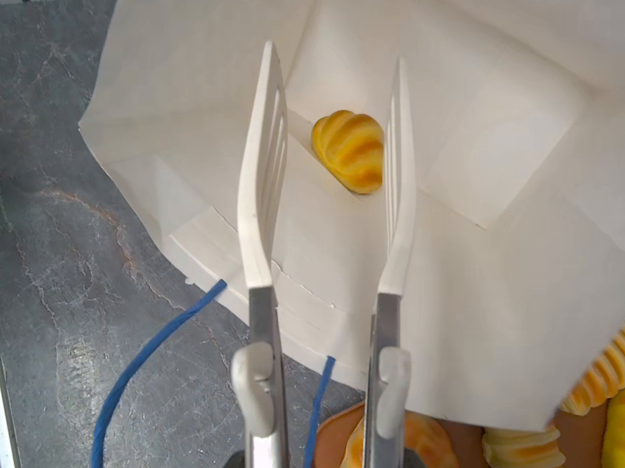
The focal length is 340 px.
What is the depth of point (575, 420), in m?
0.352
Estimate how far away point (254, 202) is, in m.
0.099
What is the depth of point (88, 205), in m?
0.324
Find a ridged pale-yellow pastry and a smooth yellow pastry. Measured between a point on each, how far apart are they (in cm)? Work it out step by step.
Ridged pale-yellow pastry: at (525, 459), depth ~ 29.2 cm
Smooth yellow pastry: at (349, 139), depth ~ 31.7 cm
Difference across the image ~ 30.5 cm
Depth difference = 31.7 - 29.2 = 2.5 cm
Straight-line distance = sqrt(difference across the image**2 + depth difference**2) = sqrt(30.5**2 + 2.5**2) = 30.6 cm
